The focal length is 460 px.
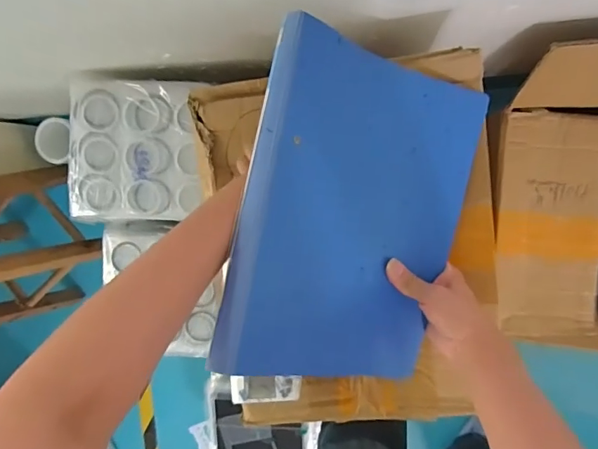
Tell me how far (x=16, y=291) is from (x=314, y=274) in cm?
86.7

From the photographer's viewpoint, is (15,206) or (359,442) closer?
(359,442)

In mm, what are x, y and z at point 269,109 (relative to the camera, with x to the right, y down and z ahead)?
(-25, -98, 397)

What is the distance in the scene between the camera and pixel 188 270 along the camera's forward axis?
0.35 m

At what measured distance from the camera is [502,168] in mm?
752

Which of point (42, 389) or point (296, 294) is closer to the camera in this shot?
point (42, 389)

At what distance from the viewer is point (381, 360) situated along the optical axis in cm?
48.9

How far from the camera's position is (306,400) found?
576mm

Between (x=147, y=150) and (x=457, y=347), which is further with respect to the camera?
(x=147, y=150)

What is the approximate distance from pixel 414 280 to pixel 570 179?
1.489ft

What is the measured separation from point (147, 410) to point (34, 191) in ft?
2.11

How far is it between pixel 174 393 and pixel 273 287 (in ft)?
3.16

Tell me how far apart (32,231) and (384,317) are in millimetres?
1096

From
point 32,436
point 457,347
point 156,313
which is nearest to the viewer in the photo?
point 32,436

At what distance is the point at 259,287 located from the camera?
1.317ft

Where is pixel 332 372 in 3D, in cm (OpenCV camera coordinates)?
(3.4, 14.6, 46.3)

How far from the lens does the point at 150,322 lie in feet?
1.10

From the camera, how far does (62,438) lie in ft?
0.94

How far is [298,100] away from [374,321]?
0.24 metres

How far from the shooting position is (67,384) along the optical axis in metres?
0.30

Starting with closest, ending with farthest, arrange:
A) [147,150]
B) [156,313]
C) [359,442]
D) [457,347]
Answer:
[156,313]
[457,347]
[147,150]
[359,442]

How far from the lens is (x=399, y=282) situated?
19.09 inches

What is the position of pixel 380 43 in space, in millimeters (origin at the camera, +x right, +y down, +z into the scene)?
(108, -240, 611)
